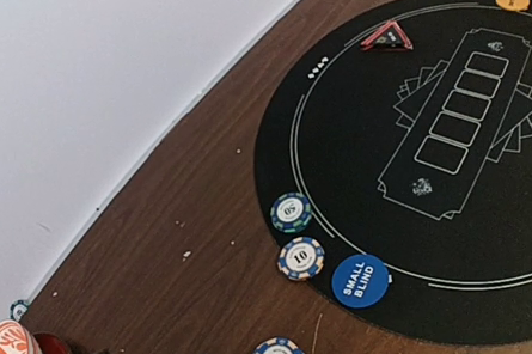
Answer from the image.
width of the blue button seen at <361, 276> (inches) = 2
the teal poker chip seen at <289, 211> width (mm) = 40
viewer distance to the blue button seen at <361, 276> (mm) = 327
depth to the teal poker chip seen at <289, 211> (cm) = 39
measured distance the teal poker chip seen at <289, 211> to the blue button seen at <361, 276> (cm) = 10
